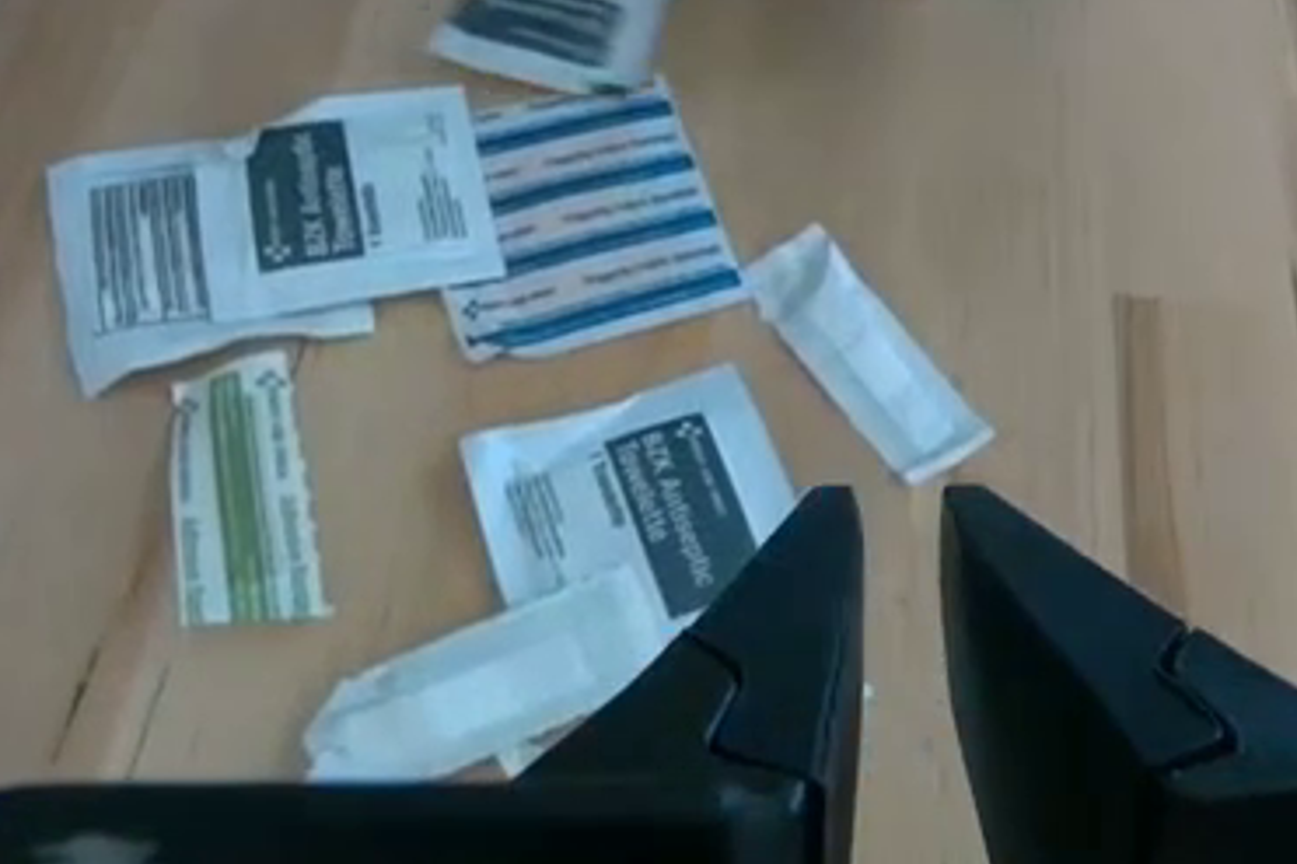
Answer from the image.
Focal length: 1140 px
Prompt: To line the striped strip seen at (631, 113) up vertically with the thin white packet seen at (858, 348) in the picture, must the striped strip slide to the left?
Response: No

Prompt: If the camera rolled a full turn around its lens axis, which side of the image would the thin white packet seen at (858, 348) be on, right or left?
Response: Right

